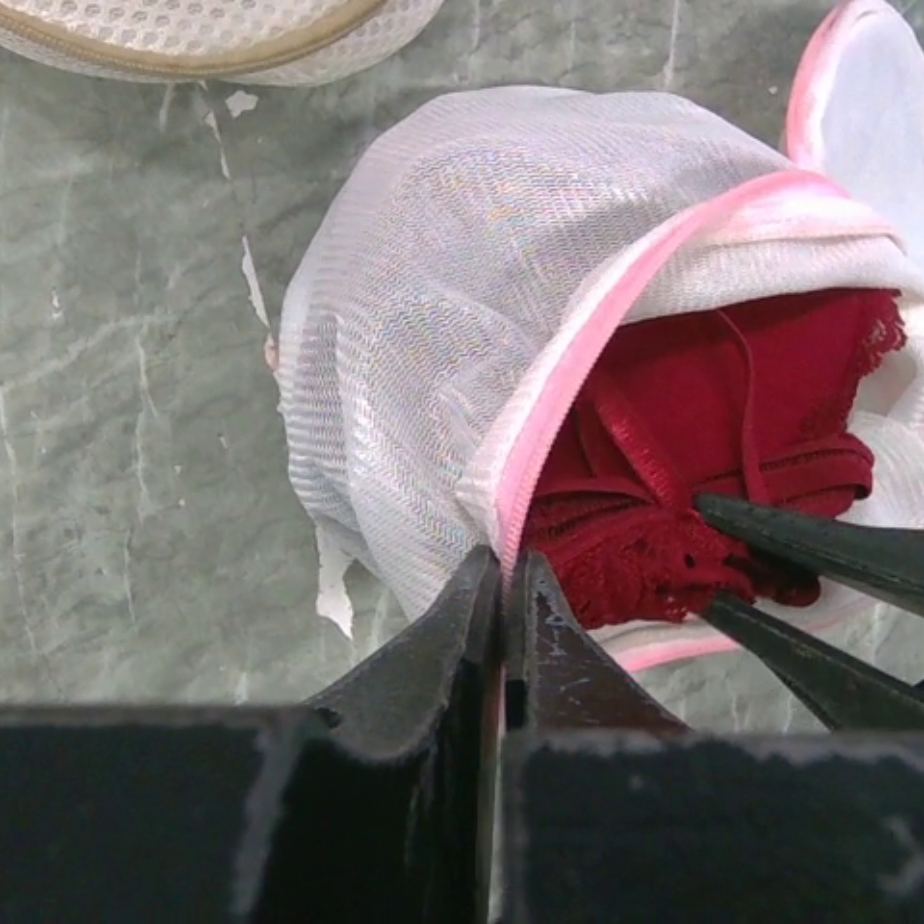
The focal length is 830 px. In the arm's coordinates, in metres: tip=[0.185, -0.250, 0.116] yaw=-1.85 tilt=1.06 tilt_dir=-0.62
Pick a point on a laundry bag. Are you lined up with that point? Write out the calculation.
Laundry bag: pixel (551, 216)
Where the gripper would land if it went straight down: (343, 552)
Error right in the image ≈ 0.013 m
Error up in the image ≈ 0.070 m
Image right, in the arm's axes = (cos(yaw), sin(yaw)) = (cos(-1.85), sin(-1.85)) = (-0.276, -0.961)
Image up, in the arm's axes = (-sin(yaw), cos(yaw)) = (0.961, -0.276)
Move = error right × image right + error up × image up = 0.013 × (-0.276, -0.961) + 0.070 × (0.961, -0.276) = (0.064, -0.032) m
New position = tip + move = (0.185, -0.250) + (0.064, -0.032) = (0.249, -0.282) m
Length of the move = √(0.064² + (-0.032)²) = 0.072 m
Lined up (within 0.02 m)? 0.072 ≥ 0.02, so no
